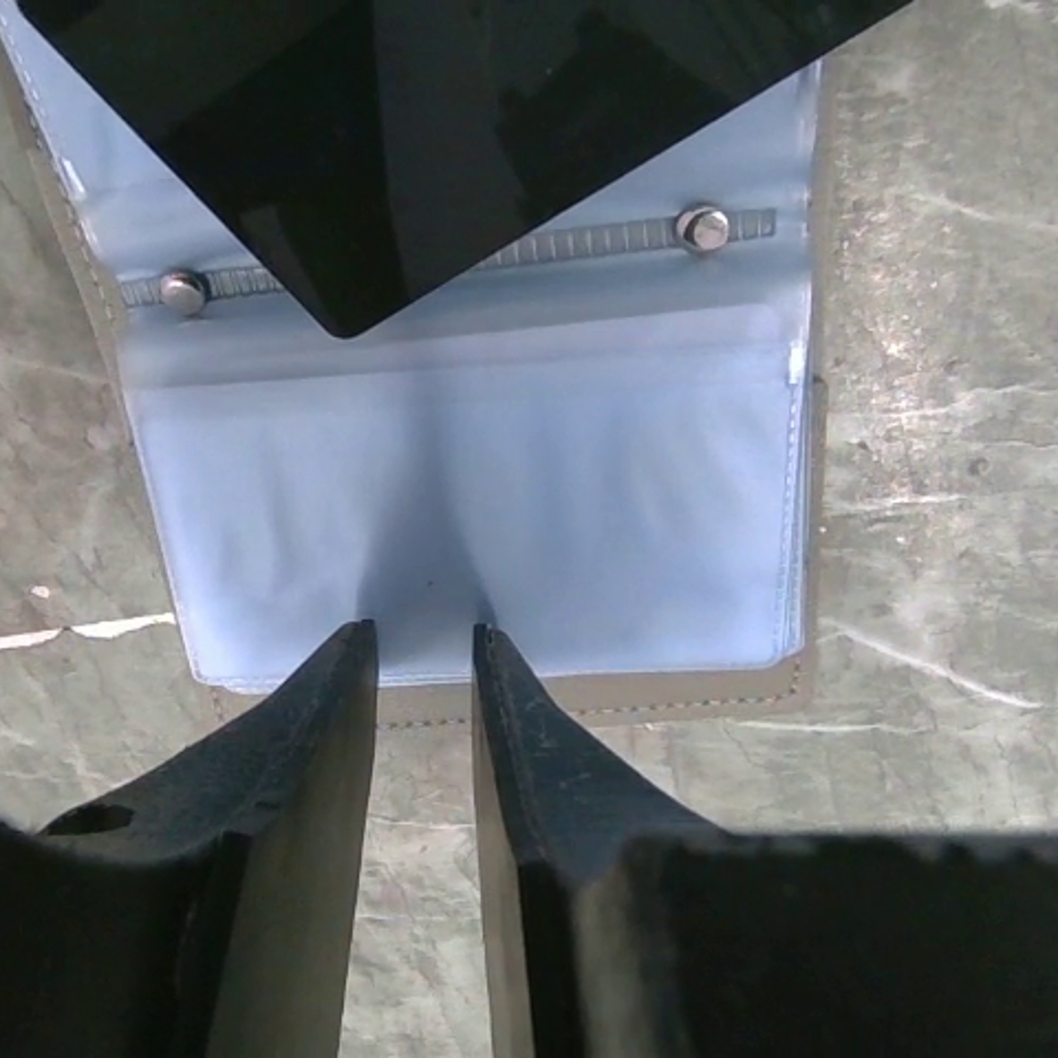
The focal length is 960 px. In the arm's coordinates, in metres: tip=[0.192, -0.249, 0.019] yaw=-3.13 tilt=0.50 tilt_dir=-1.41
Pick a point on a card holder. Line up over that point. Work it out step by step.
Card holder: at (679, 691)
Where the gripper would land: (426, 637)
Offset right in the image ≈ 0.042 m
Offset up in the image ≈ -0.013 m
Image right, in the arm's axes = (cos(yaw), sin(yaw)) = (cos(-3.13), sin(-3.13)) = (-1.000, -0.012)
Image up, in the arm's axes = (-sin(yaw), cos(yaw)) = (0.012, -1.000)
Move = offset right × image right + offset up × image up = 0.042 × (-1.000, -0.012) + (-0.013) × (0.012, -1.000) = (-0.042, 0.012) m
Target = tip + move = (0.192, -0.249) + (-0.042, 0.012) = (0.150, -0.237) m
Distance to move = √((-0.042)² + 0.012²) = 0.044 m
Lined up before moving (within 0.02 m)? 0.044 ≥ 0.02, so no
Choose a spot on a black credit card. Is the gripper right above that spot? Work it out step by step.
Black credit card: at (457, 113)
Where the gripper would land: (426, 637)
Offset right in the image ≈ 0.007 m
Offset up in the image ≈ 0.076 m
Image right, in the arm's axes = (cos(yaw), sin(yaw)) = (cos(-3.13), sin(-3.13)) = (-1.000, -0.012)
Image up, in the arm's axes = (-sin(yaw), cos(yaw)) = (0.012, -1.000)
Move = offset right × image right + offset up × image up = 0.007 × (-1.000, -0.012) + 0.076 × (0.012, -1.000) = (-0.006, -0.076) m
Target = tip + move = (0.192, -0.249) + (-0.006, -0.076) = (0.186, -0.325) m
Distance to move = √((-0.006)² + (-0.076)²) = 0.076 m
Lined up (within 0.02 m)? 0.076 ≥ 0.02, so no
